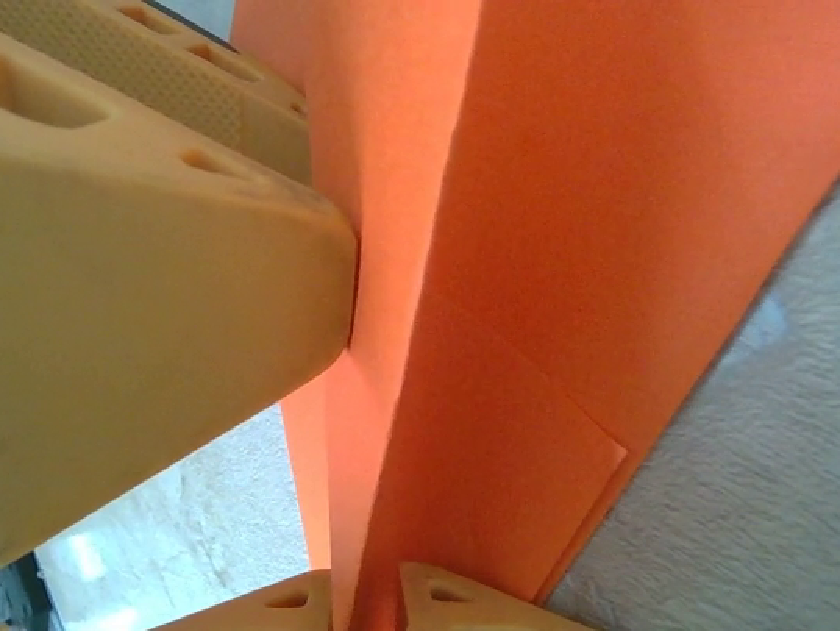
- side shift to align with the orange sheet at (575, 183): right 2 centimeters
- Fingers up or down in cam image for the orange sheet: up
